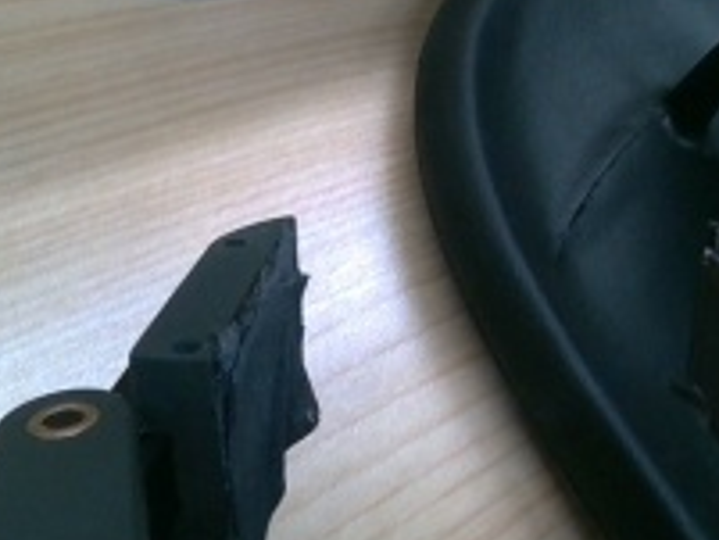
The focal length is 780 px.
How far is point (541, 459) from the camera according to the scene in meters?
0.150

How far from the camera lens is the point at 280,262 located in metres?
0.093

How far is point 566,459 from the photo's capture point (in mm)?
137

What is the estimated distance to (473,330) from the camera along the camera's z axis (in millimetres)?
158

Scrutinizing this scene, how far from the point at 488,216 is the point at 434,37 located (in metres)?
0.046

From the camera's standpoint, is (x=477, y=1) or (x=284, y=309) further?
(x=477, y=1)

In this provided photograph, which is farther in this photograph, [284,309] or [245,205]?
[245,205]

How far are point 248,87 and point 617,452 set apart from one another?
0.104m

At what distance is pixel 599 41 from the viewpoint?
17.3cm

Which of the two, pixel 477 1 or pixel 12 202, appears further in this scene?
pixel 477 1

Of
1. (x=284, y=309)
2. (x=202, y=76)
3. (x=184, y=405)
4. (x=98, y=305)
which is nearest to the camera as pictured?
(x=184, y=405)

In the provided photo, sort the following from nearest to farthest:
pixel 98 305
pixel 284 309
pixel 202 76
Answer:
1. pixel 284 309
2. pixel 98 305
3. pixel 202 76

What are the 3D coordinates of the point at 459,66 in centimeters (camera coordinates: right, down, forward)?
(2.1, -4.2, 15.9)

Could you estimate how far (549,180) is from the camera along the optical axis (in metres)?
0.157

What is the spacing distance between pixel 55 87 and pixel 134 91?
0.014 metres

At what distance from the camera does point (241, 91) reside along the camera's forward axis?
0.166 meters

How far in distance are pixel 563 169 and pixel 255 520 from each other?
10.5cm

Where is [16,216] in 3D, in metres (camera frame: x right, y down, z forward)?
(-0.061, -0.010, 0.144)

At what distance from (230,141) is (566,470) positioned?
0.301 ft

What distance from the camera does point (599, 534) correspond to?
0.484ft

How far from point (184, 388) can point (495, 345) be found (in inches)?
3.34

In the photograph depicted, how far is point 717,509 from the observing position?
0.127 meters

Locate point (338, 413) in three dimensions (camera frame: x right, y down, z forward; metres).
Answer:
(-0.004, 0.026, 0.145)
